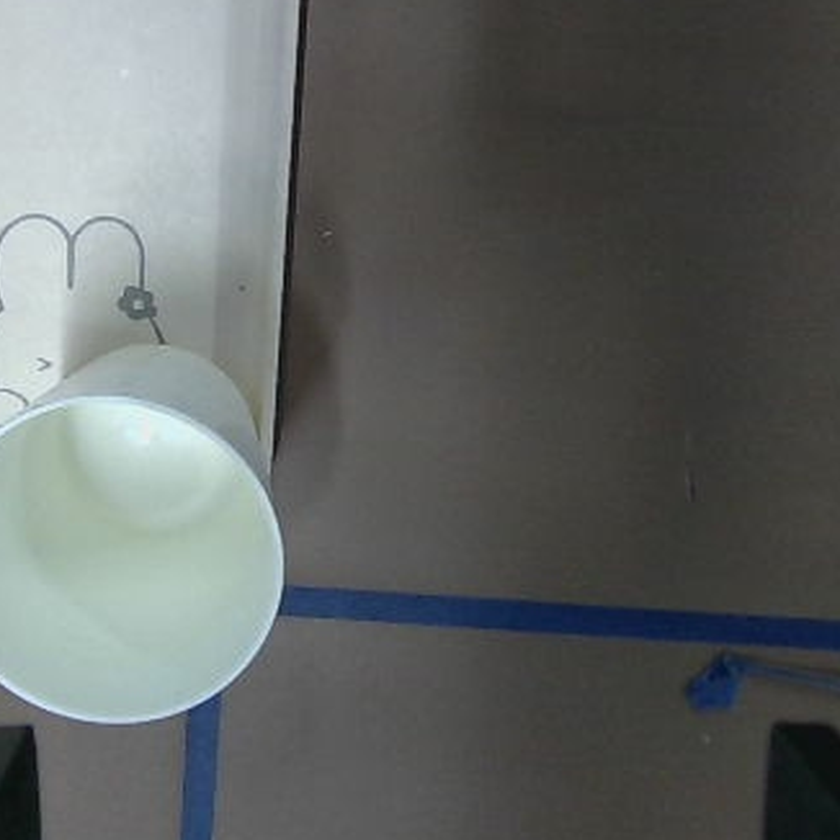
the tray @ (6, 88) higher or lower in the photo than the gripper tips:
higher
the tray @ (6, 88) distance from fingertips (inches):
9
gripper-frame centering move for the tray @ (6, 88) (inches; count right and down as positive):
[-4, -4]
